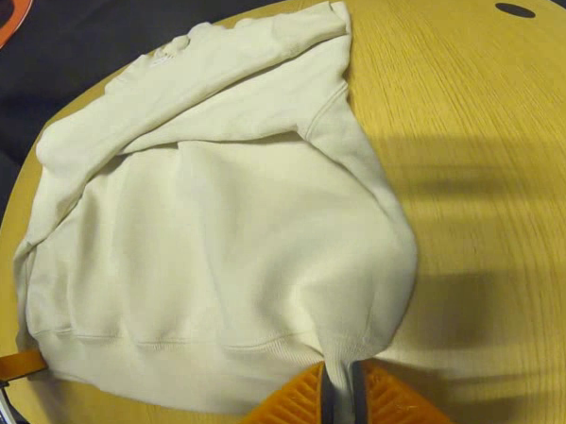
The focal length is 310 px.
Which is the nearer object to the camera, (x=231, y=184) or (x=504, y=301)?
(x=504, y=301)

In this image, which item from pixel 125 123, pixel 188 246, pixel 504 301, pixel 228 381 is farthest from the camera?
pixel 125 123

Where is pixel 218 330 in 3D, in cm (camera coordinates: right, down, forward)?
(-3.9, 7.3, 15.6)

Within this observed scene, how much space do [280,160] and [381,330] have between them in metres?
0.13

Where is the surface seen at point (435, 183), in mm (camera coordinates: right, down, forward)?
(85, -20, 156)

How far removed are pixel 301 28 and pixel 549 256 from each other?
1.011 ft

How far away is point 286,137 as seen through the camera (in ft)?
0.66

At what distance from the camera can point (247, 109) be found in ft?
0.73

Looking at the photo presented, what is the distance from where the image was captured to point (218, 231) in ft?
0.59

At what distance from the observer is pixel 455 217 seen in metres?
0.14

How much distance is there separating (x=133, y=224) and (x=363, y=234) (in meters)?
0.17

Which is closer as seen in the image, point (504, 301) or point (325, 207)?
point (504, 301)

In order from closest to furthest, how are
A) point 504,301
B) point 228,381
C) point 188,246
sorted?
point 504,301 → point 228,381 → point 188,246

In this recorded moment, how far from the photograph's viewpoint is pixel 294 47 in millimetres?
241

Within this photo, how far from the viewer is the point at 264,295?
6.06 inches

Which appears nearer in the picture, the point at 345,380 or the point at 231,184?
the point at 345,380

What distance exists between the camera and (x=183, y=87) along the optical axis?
286 millimetres

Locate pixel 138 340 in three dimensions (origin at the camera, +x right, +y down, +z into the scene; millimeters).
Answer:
(-103, 93, 173)

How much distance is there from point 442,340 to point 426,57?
249mm

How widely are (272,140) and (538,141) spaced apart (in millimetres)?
182

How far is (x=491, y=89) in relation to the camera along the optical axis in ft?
0.57

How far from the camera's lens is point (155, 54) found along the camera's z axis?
0.42 metres

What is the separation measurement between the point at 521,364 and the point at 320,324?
0.11 m
